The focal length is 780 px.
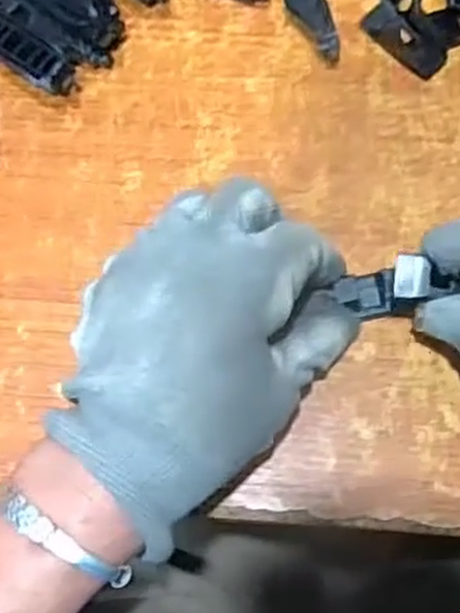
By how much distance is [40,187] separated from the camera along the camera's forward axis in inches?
14.62

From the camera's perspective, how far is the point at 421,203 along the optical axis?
357 millimetres

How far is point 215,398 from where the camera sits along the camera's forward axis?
0.881 feet

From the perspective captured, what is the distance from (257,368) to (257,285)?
0.095 ft

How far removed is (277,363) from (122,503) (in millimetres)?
77

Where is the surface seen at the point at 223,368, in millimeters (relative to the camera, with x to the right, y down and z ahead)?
(-2, 22, 269)

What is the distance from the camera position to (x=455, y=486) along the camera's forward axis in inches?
12.38

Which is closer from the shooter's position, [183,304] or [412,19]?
[183,304]

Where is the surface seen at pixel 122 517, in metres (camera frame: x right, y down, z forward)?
(-0.038, 0.074, 0.263)

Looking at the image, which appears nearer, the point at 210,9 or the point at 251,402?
the point at 251,402

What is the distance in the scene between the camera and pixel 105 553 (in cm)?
26.3

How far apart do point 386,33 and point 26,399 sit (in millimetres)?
233

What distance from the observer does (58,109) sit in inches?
15.04

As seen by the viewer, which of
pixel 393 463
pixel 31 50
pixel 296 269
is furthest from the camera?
pixel 31 50

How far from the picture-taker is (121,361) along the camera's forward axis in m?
0.276

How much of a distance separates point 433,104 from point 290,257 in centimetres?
13.2

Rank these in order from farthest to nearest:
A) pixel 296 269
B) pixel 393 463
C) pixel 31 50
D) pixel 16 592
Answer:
pixel 31 50, pixel 393 463, pixel 296 269, pixel 16 592

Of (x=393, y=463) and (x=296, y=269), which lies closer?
(x=296, y=269)

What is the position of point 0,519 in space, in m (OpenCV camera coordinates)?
(-0.082, 0.076, 0.269)

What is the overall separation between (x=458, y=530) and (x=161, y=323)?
0.495ft

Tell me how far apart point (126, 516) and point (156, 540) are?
1.5cm

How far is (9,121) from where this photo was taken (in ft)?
1.253

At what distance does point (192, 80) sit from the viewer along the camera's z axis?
0.384 meters
